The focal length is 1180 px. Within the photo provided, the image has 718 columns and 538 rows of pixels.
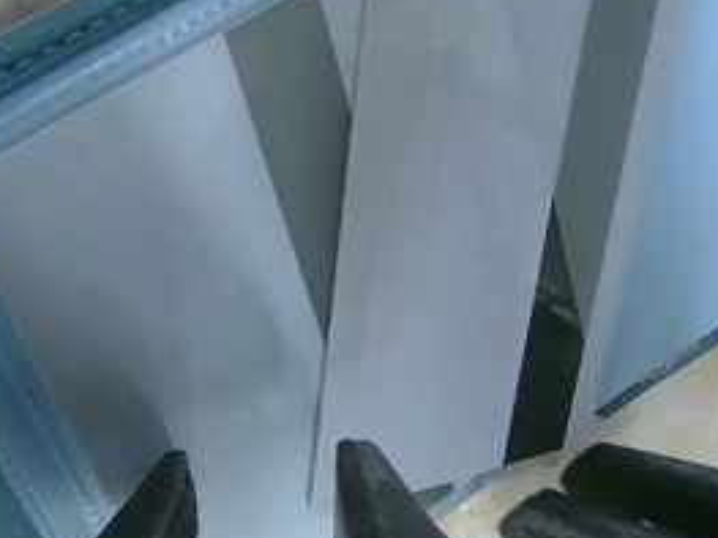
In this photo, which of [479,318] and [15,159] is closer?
[15,159]

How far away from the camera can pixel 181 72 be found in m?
0.133

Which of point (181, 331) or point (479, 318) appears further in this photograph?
point (479, 318)

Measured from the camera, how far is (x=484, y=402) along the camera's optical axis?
7.08 inches

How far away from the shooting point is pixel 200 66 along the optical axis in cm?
13.4

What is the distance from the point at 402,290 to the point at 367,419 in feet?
0.064

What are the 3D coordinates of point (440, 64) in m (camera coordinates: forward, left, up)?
(0.153, -0.010, 0.026)

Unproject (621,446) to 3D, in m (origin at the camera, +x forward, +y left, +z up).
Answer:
(0.202, -0.044, -0.030)

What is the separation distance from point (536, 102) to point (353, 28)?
3.3 centimetres

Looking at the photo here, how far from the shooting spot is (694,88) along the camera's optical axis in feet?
0.606

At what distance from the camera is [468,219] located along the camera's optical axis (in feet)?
0.541

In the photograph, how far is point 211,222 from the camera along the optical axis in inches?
5.58

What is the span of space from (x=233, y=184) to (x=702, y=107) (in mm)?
83

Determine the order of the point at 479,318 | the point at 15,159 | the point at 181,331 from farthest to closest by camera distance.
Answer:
the point at 479,318 → the point at 181,331 → the point at 15,159

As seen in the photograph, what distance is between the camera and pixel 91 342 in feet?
0.453

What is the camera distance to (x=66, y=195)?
0.426 feet

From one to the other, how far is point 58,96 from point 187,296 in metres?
0.030

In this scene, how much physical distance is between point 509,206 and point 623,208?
0.024 m

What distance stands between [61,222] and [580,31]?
0.077 meters

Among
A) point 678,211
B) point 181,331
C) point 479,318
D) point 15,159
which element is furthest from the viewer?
point 678,211

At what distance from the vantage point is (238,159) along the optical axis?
141 mm

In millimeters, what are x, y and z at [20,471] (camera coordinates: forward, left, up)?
(139, 41, -24)
